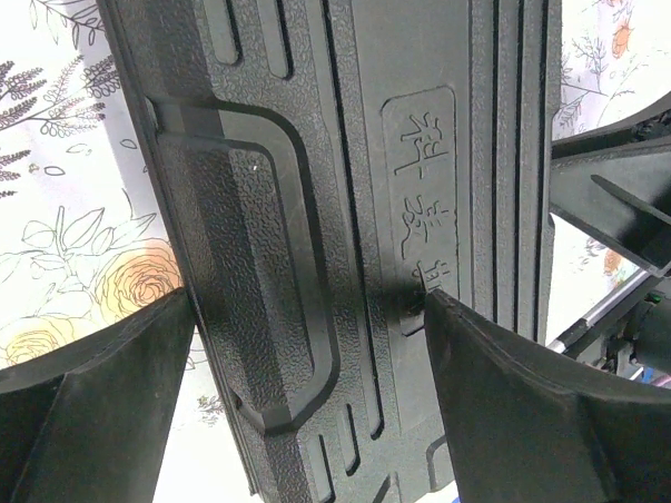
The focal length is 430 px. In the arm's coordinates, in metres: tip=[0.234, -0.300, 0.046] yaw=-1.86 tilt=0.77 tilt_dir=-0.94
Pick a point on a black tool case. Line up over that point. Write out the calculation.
Black tool case: pixel (343, 125)
Where the gripper would land: (306, 297)
Offset right in the image ≈ -0.003 m
Offset up in the image ≈ 0.058 m
Image right, in the arm's axes = (cos(yaw), sin(yaw)) = (cos(-1.86), sin(-1.86)) = (-0.285, -0.958)
Image up, in the arm's axes = (-sin(yaw), cos(yaw)) = (0.958, -0.285)
Move = offset right · image right + offset up · image up = -0.003 · (-0.285, -0.958) + 0.058 · (0.958, -0.285) = (0.056, -0.014) m
Target = tip + move = (0.234, -0.300) + (0.056, -0.014) = (0.290, -0.314) m
Length of the move = √(0.056² + (-0.014)²) = 0.058 m
Already lined up (within 0.02 m)? 0.058 ≥ 0.02, so no
